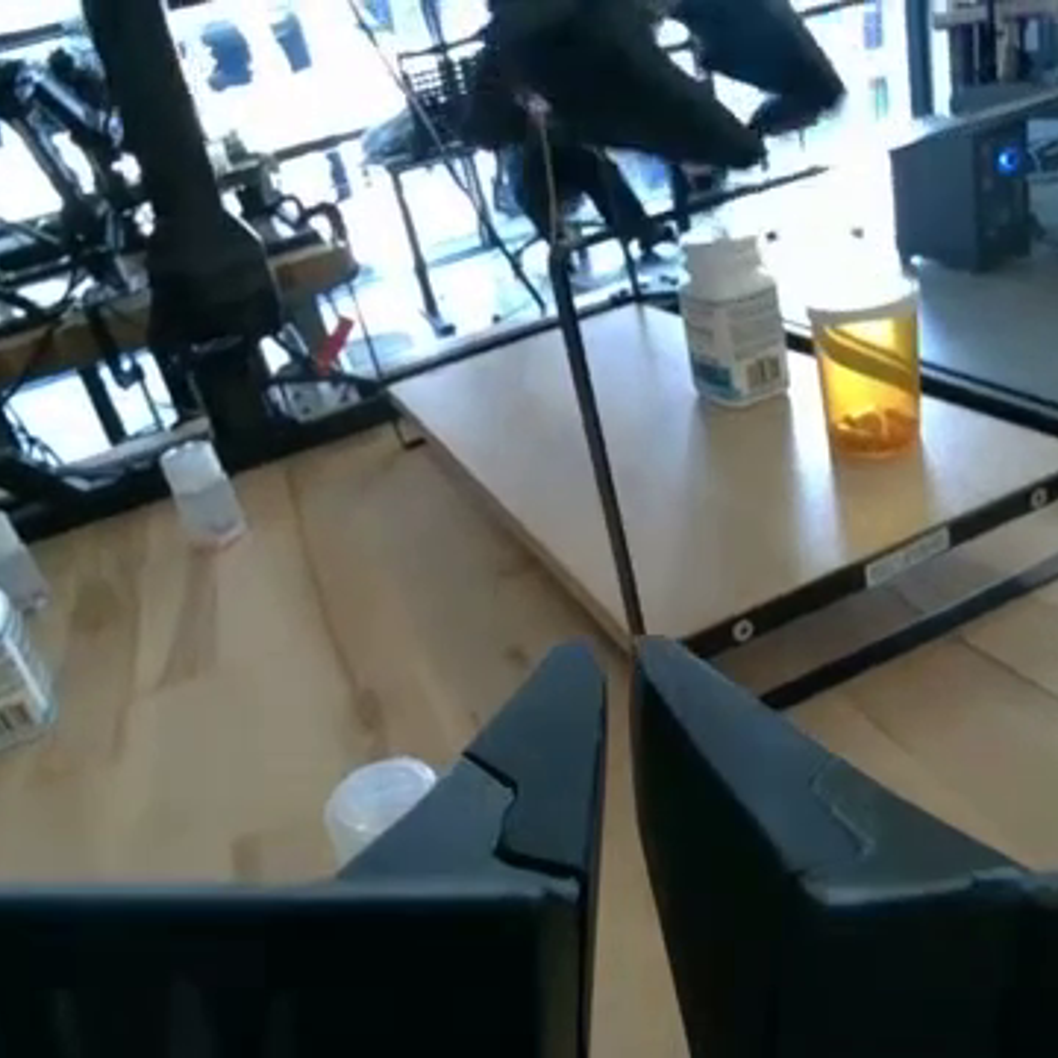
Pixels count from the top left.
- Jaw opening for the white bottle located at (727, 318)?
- The white bottle located at (727, 318) is approximately 43 millimeters in width.
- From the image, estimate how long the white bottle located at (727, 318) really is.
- In real life, the white bottle located at (727, 318) is about 81 millimeters long.
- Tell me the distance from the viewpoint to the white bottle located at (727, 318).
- Measured from the camera, the white bottle located at (727, 318) is 445 millimeters away.
